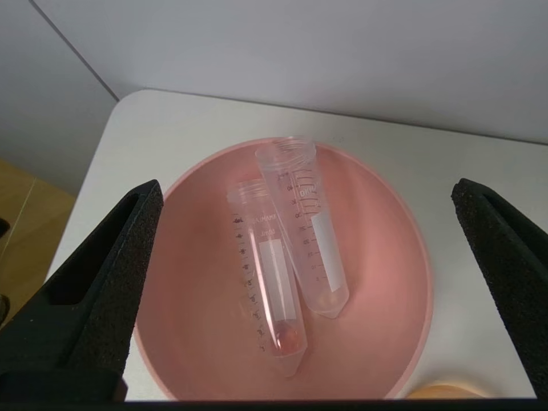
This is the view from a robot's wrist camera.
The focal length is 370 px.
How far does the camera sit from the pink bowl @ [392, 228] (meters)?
0.198

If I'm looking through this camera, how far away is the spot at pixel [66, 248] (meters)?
0.281

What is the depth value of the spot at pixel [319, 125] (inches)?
11.3

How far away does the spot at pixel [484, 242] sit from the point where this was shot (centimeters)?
10.2

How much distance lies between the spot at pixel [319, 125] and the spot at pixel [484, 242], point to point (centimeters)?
20.1

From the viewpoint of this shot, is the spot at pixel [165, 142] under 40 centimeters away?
Yes.

